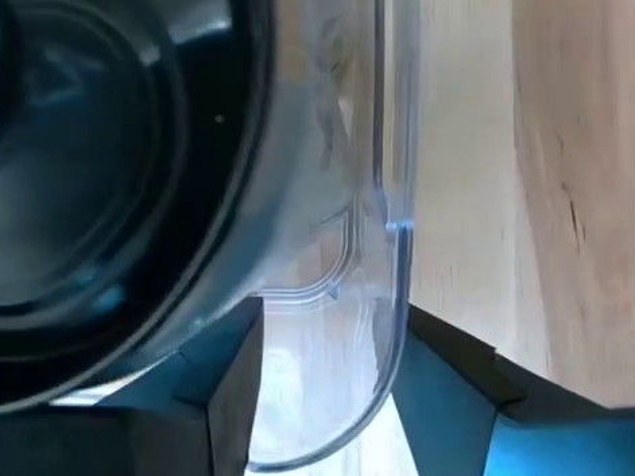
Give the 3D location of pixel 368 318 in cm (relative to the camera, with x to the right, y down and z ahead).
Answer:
(2.1, 3.4, 18.5)

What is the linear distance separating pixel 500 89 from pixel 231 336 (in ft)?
0.48

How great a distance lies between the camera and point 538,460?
0.170 ft

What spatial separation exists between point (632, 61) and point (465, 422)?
16.4 centimetres

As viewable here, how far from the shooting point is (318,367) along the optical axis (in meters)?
0.19

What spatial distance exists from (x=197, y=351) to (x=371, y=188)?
121mm

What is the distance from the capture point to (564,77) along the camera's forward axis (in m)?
0.17

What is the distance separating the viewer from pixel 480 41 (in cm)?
17.1

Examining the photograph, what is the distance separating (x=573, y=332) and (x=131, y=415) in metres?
0.18

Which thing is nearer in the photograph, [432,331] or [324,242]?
[432,331]

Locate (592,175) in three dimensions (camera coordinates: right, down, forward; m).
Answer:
(0.104, -0.023, 0.171)

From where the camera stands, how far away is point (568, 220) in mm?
173

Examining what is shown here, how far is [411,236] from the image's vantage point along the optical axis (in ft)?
0.59

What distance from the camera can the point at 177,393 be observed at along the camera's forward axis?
59 mm

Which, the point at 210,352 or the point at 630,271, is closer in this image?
the point at 210,352

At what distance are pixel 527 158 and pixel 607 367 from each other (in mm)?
88

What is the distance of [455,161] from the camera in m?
0.18

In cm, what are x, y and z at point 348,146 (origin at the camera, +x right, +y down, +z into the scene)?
(1.2, -3.7, 17.7)

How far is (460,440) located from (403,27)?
155 mm

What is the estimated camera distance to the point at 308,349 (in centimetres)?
18.8
